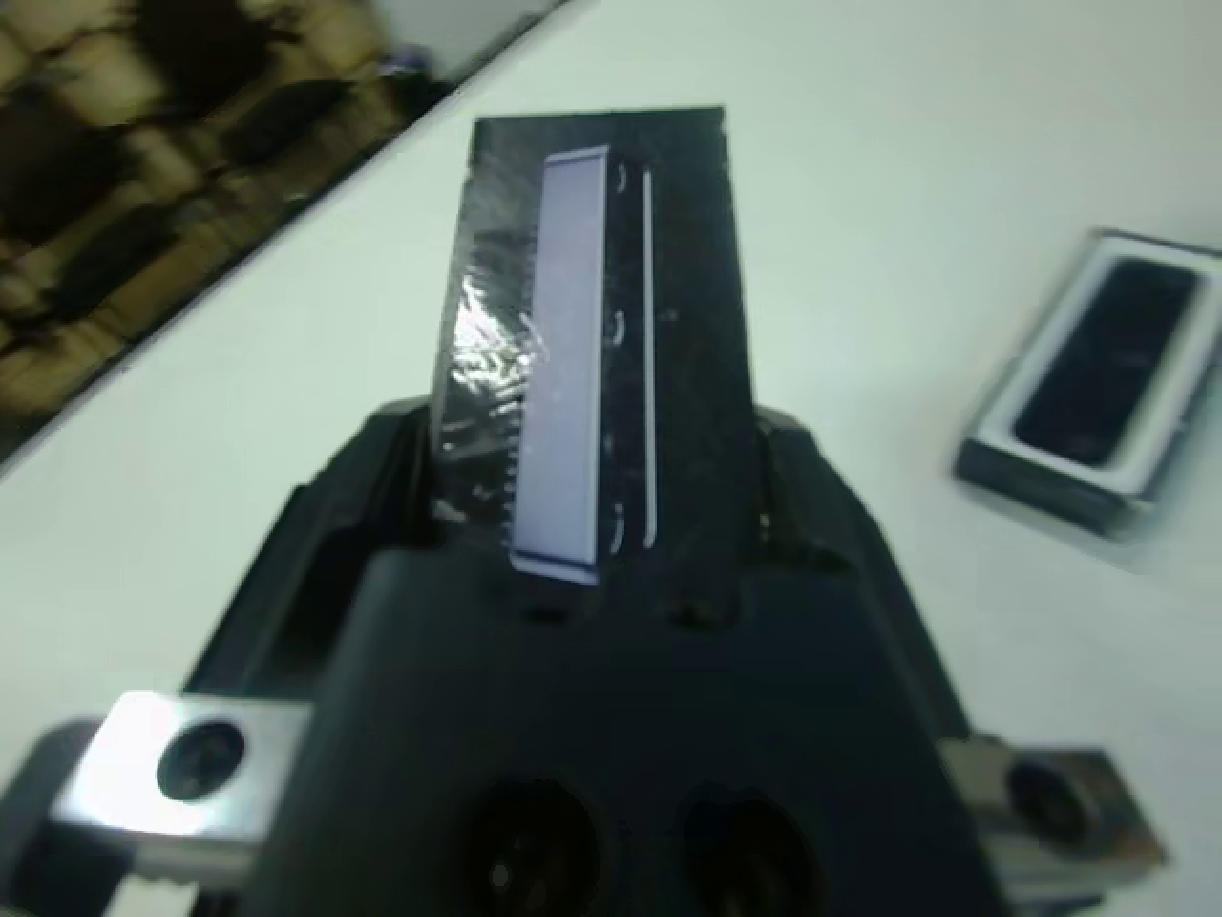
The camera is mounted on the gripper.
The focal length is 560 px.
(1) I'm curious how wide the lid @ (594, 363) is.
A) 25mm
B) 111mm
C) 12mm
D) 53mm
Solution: D
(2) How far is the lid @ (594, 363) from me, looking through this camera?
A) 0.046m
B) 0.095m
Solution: B
